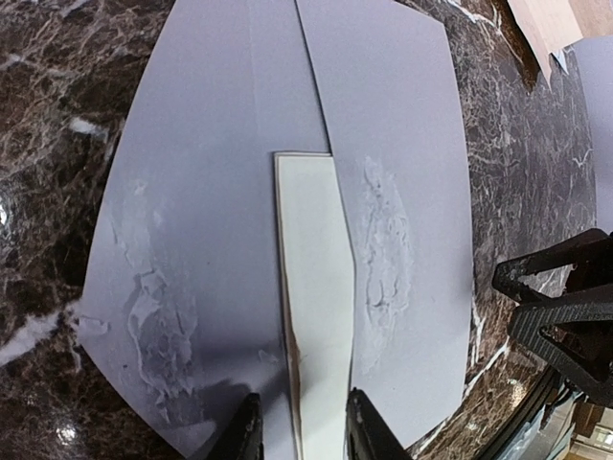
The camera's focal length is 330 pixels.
1. sideways + vertical offset from gripper axis to the narrow cream-white strip
Use centimeters.
right by 0.3, up by 2.8
